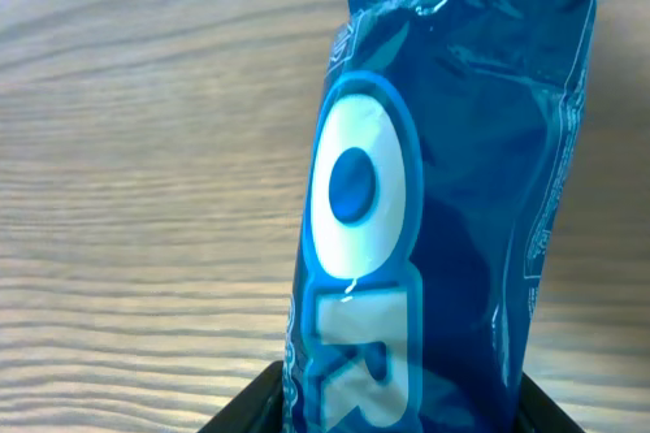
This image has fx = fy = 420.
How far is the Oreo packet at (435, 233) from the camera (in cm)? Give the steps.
Actual size ~ 4.0 cm
Opposite edges: (303, 214), (545, 249)
Size in pixels = sqrt((545 - 303)**2 + (249 - 214)**2) = 245 px
Distance from the camera = focal length * actual size / size in pixels = 420 * 4.0 / 245 = 6.9 cm
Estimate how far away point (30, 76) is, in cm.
23.1
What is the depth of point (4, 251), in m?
0.223
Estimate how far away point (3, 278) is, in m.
0.221
